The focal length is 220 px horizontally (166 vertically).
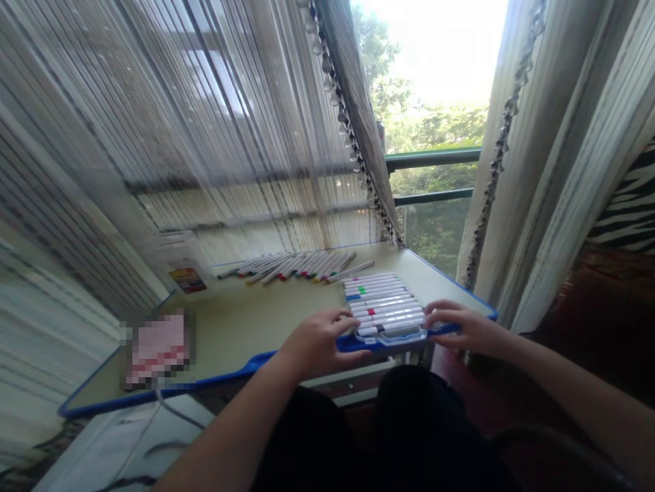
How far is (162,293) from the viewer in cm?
54.0

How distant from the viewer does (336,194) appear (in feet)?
1.945

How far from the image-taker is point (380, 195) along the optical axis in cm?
53.2

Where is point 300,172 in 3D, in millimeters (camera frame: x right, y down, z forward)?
(-64, -237, 536)

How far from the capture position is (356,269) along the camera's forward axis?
534 mm

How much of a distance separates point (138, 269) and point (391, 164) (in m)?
0.699

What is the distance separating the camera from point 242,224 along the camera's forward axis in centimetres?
59.3

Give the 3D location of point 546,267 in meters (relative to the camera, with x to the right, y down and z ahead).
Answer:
(0.701, 0.092, 0.622)

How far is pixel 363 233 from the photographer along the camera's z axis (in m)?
0.688

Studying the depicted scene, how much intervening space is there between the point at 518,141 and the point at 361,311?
24.71 inches

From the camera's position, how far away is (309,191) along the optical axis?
569 mm

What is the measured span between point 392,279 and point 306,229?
32.1 centimetres

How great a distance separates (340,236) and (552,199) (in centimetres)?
55.8

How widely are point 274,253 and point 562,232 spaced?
858 mm

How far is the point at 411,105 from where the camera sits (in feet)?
19.739

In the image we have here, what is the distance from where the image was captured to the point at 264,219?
0.594 metres

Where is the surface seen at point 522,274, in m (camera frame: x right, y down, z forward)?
(0.582, 0.114, 0.588)

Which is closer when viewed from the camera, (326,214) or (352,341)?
(352,341)

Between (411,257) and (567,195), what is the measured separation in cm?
46.1
